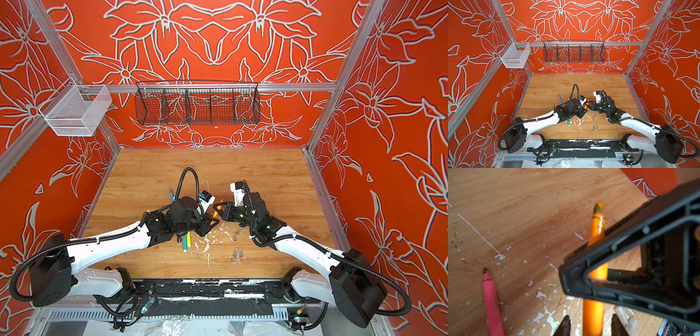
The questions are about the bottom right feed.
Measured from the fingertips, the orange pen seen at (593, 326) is 13mm away.
